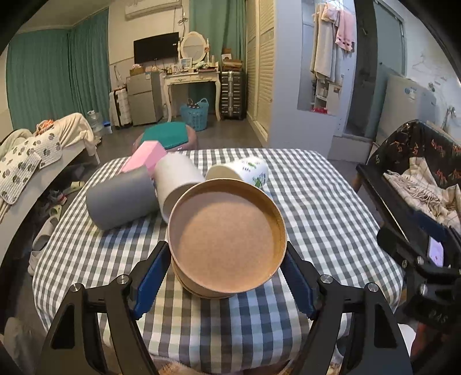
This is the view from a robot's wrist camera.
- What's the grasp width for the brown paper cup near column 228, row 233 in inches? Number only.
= 2.9
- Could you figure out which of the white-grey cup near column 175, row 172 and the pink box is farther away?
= pink box
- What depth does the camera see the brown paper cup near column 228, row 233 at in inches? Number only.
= 4.3
